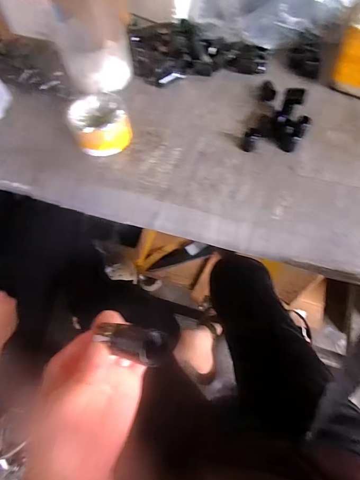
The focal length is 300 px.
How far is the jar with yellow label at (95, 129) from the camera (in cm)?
45.7
